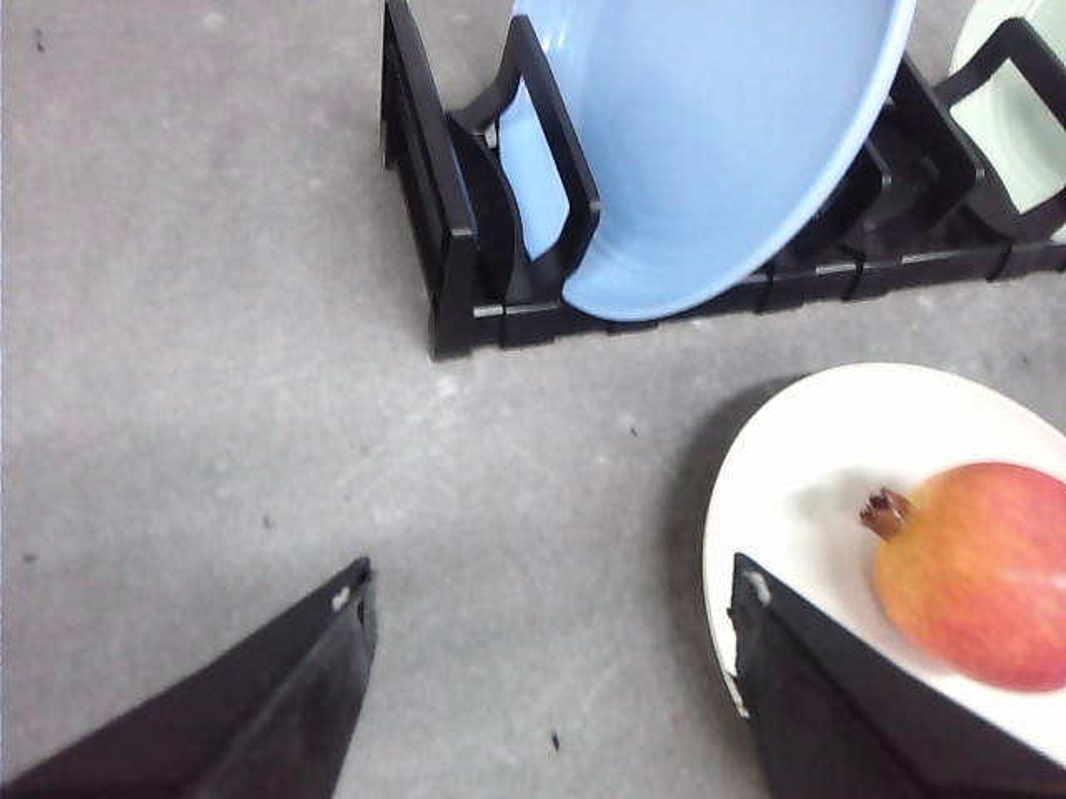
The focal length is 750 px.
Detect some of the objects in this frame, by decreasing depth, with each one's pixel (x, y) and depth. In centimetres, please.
1. white plate: [1026, 145]; 41.2 cm
2. black dish rack: [920, 203]; 36.2 cm
3. white plate: [792, 488]; 31.9 cm
4. light blue plate: [710, 132]; 28.7 cm

